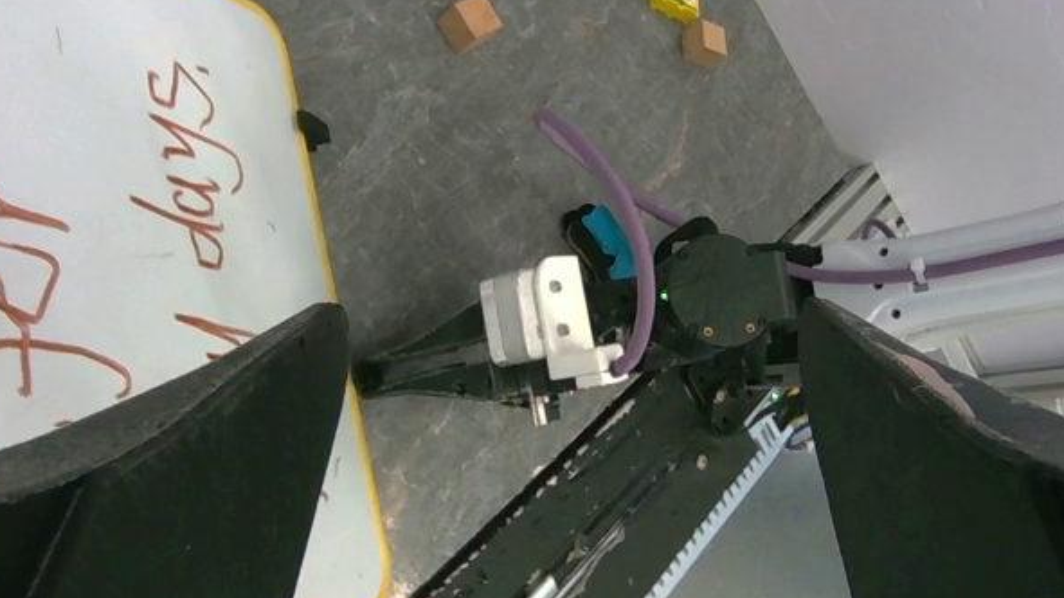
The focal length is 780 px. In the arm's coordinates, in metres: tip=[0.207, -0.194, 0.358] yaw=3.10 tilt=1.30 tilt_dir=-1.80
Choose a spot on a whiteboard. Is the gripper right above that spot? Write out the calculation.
Whiteboard: pixel (60, 211)
Going straight down, the gripper lands at: (212, 438)
Offset right in the image ≈ -0.089 m
Offset up in the image ≈ 0.060 m
Image right, in the arm's axes = (cos(yaw), sin(yaw)) = (cos(3.10), sin(3.10)) = (-0.999, 0.042)
Image up, in the arm's axes = (-sin(yaw), cos(yaw)) = (-0.042, -0.999)
Move = offset right · image right + offset up · image up = -0.089 · (-0.999, 0.042) + 0.060 · (-0.042, -0.999) = (0.086, -0.064) m
Goal = tip + move = (0.207, -0.194) + (0.086, -0.064) = (0.293, -0.258) m
Length of the move = √(0.086² + (-0.064)²) = 0.107 m
Lined up (within 0.02 m)? 0.107 ≥ 0.02, so no
